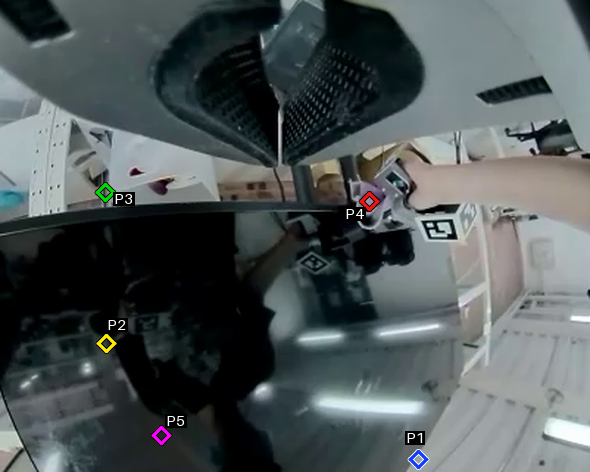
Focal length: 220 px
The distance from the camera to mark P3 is 90cm.
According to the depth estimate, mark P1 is 120cm from the camera.
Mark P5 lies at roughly 15cm from the camera.
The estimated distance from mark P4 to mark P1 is 232cm.
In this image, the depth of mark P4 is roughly 43cm.
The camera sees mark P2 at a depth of 15cm.
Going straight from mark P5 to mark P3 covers 119cm.
